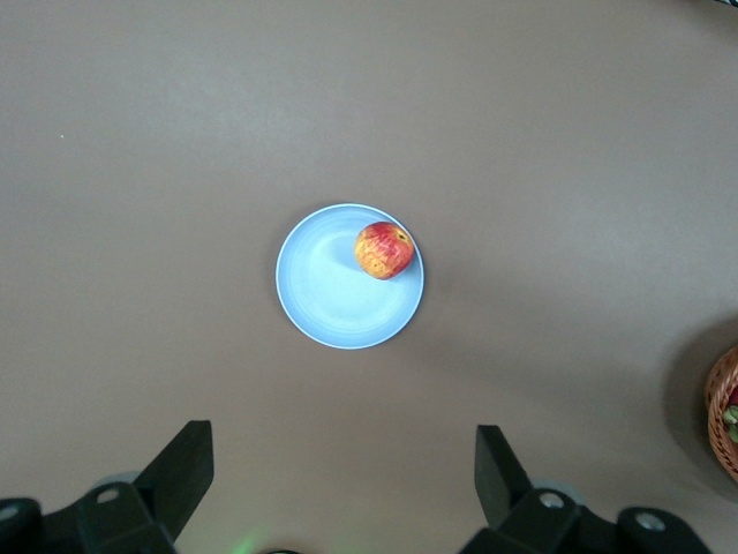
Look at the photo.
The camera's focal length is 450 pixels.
Which way should the end effector shift to line up with the apple at (383, 247), left or right?
Answer: Should be right.
How far past the fingertips, in the pointing direction, is the apple at (383, 247)? A rough figure will do.
Answer: 39 centimeters.
According to the camera on the gripper, do we move up or down to point at the apple at (383, 247)?
Answer: Up, in its own frame.
